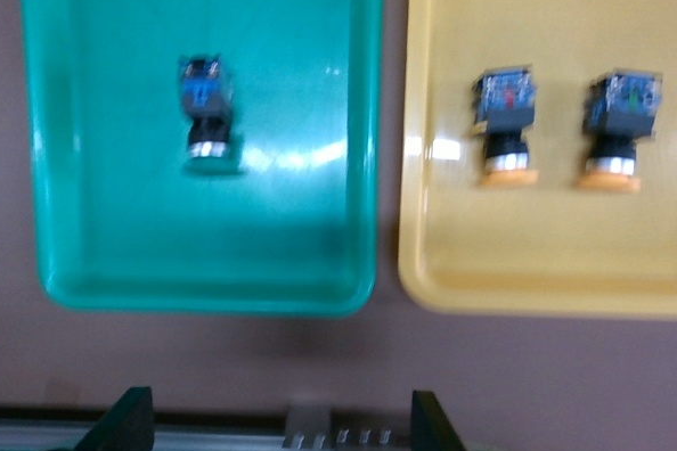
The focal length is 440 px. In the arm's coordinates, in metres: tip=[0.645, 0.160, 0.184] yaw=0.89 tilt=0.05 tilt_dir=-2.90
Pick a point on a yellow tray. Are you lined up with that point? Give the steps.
Yellow tray: at (552, 247)
Going straight down, the gripper lands at: (307, 302)
Error right in the image: about 0.190 m
Error up in the image: about 0.037 m
Image right, in the arm's axes = (cos(yaw), sin(yaw)) = (cos(0.89), sin(0.89)) = (0.629, 0.777)
Image up, in the arm's axes = (-sin(yaw), cos(yaw)) = (-0.777, 0.629)
Move = error right * image right + error up * image up = 0.190 * (0.629, 0.777) + 0.037 * (-0.777, 0.629) = (0.091, 0.171) m
Goal = tip + move = (0.645, 0.160) + (0.091, 0.171) = (0.736, 0.331) m
Length of the move = sqrt(0.091^2 + 0.171^2) = 0.194 m
Lined up (within 0.02 m)? 0.194 >= 0.02, so no
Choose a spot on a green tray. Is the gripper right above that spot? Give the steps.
Green tray: at (138, 232)
Going straight down, the gripper lands at: (307, 302)
Error right in the image: about -0.133 m
Error up in the image: about 0.051 m
Image right, in the arm's axes = (cos(yaw), sin(yaw)) = (cos(0.89), sin(0.89)) = (0.629, 0.777)
Image up, in the arm's axes = (-sin(yaw), cos(yaw)) = (-0.777, 0.629)
Move = error right * image right + error up * image up = -0.133 * (0.629, 0.777) + 0.051 * (-0.777, 0.629) = (-0.123, -0.071) m
Goal = tip + move = (0.645, 0.160) + (-0.123, -0.071) = (0.522, 0.089) m
Length of the move = sqrt((-0.123)^2 + (-0.071)^2) = 0.142 m
Lined up (within 0.02 m)? 0.142 >= 0.02, so no
